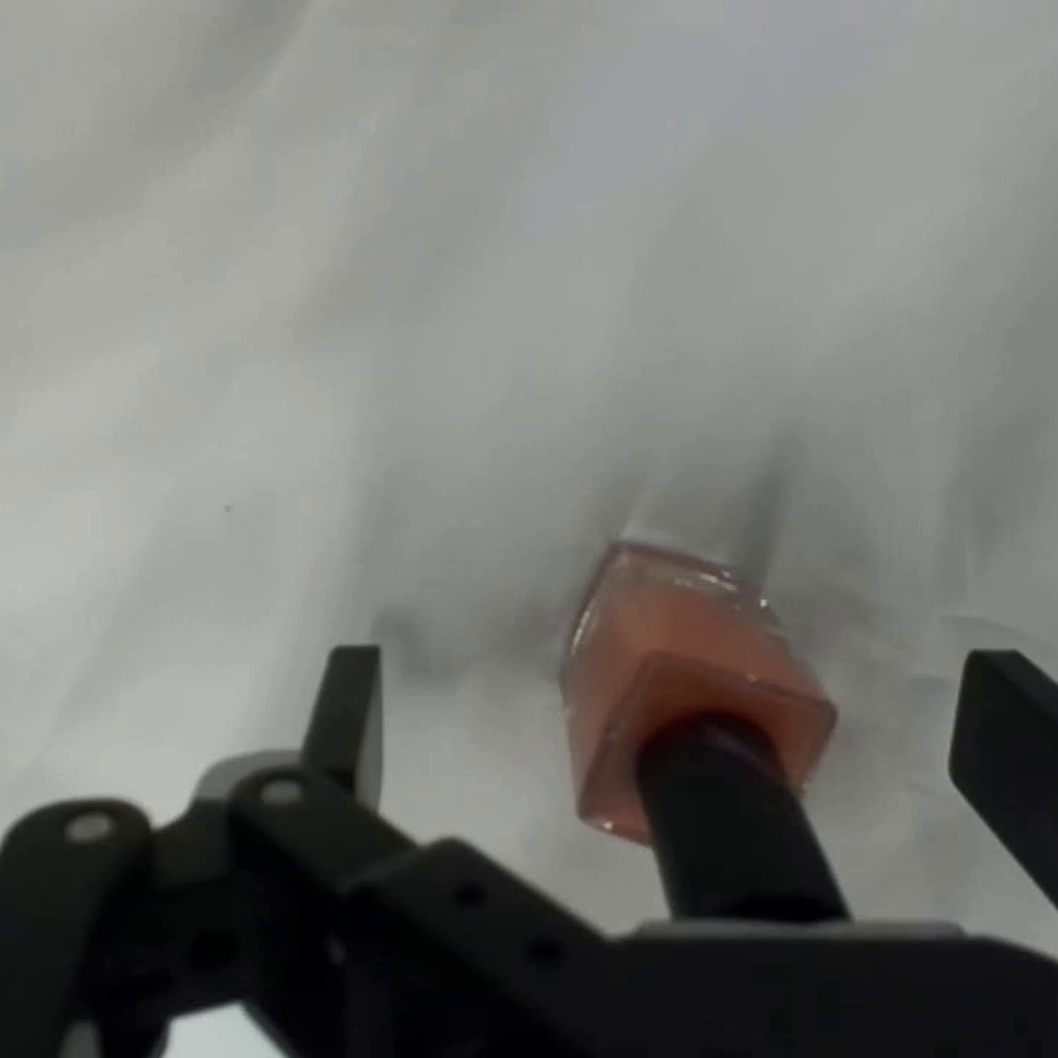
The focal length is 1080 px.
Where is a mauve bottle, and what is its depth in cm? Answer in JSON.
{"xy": [676, 644], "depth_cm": 14.5}
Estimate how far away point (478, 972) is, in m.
0.082
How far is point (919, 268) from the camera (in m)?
0.161
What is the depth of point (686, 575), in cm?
16.9
